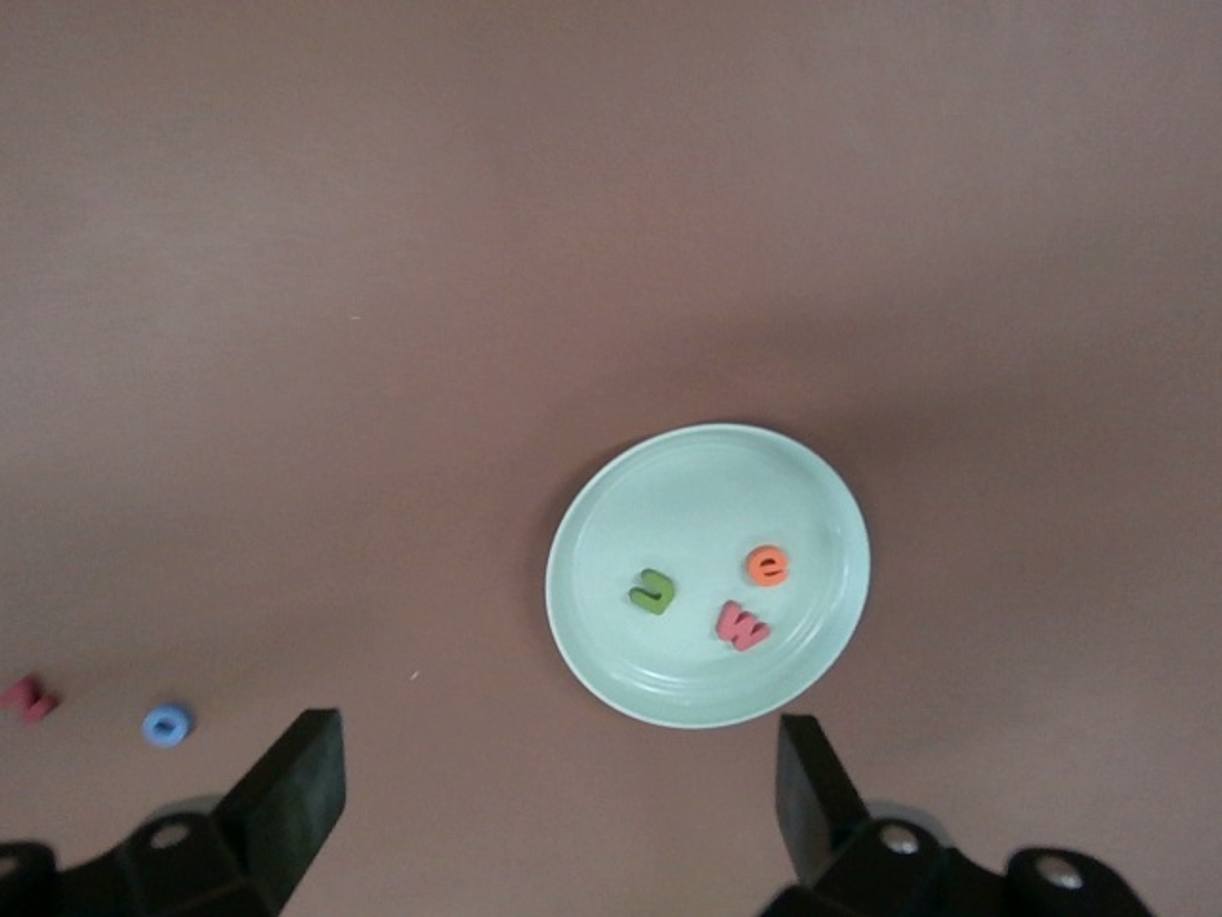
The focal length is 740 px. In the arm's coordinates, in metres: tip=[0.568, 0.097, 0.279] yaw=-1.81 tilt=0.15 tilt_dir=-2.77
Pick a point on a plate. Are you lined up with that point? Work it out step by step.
Plate: at (694, 497)
Going straight down, the gripper lands at: (550, 451)
Error right in the image ≈ 0.086 m
Error up in the image ≈ -0.032 m
Image right, in the arm's axes = (cos(yaw), sin(yaw)) = (cos(-1.81), sin(-1.81)) = (-0.237, -0.972)
Image up, in the arm's axes = (-sin(yaw), cos(yaw)) = (0.972, -0.237)
Move = error right × image right + error up × image up = 0.086 × (-0.237, -0.972) + (-0.032) × (0.972, -0.237) = (-0.051, -0.076) m
Goal = tip + move = (0.568, 0.097) + (-0.051, -0.076) = (0.517, 0.021) m
Length of the move = √((-0.051)² + (-0.076)²) = 0.092 m
Lined up (within 0.02 m)? 0.092 ≥ 0.02, so no
